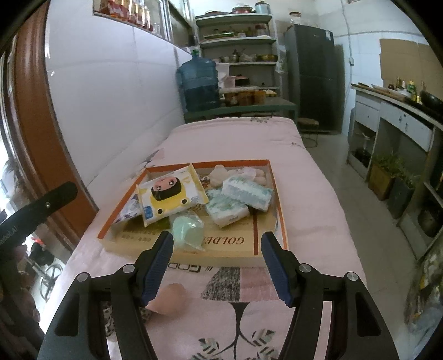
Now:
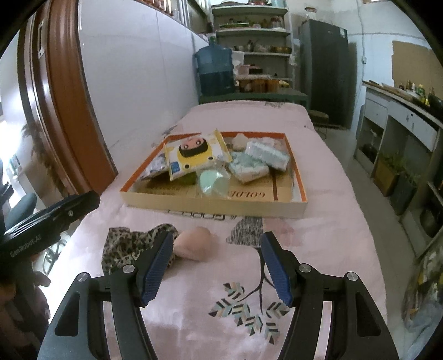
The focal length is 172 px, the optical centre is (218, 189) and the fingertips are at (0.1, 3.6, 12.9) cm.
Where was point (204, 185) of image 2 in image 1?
[176, 236]
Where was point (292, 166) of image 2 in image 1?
[275, 202]
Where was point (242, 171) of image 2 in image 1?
[217, 216]
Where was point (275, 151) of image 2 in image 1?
[255, 189]
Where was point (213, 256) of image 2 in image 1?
[187, 311]
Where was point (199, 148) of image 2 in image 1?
[172, 189]
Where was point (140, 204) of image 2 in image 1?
[117, 251]
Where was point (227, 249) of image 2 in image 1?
[202, 305]
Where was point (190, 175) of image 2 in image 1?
[164, 220]
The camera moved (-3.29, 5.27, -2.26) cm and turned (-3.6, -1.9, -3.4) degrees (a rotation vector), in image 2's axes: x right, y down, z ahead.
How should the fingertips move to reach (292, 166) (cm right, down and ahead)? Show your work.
Same point in image 1: (275, 202)
Lens distortion: too large to triangulate
Depth by eye ≈ 29.0 cm
Right of the camera ≈ 13.5 cm
Down from the camera ≈ -4.3 cm
From the fingertips = (right, down, depth) − fingertips = (13.5, -4.3, 29.0) − (0.1, 3.6, 12.9) = (13.4, -7.9, 16.1) cm
Between the fingers? no
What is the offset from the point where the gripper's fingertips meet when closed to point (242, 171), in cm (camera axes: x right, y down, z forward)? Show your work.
Same point in image 1: (217, 216)
Lens distortion: small
With the camera's turn undone = (217, 216) rotated by (3.6, 1.9, 3.4) degrees = (221, 205)
Shift in y = 205 − 171 = 34 px
Pixels from centre = 205 − 189 = 16 px
Depth = (focal length × move down − pixels from centre × move ahead) / shift = (172 × 5.27 − 16 × (-2.26)) / 34 = (906.44 − (-36.16)) / 34 = 942.6 / 34 = 27.7 cm
Right of the camera = (x − centre x) × depth / focal length = (242 − 218) × 27.7 / 172 = 3.9 cm
Down from the camera = (y − centre y) × depth / focal length = (171 − 189) × 27.7 / 172 = -2.9 cm
From the fingertips = (right, down, depth) − fingertips = (3.9, -2.9, 27.7) − (0.1, 3.6, 12.9) = (3.8, -6.5, 14.8) cm
Between the fingers? no
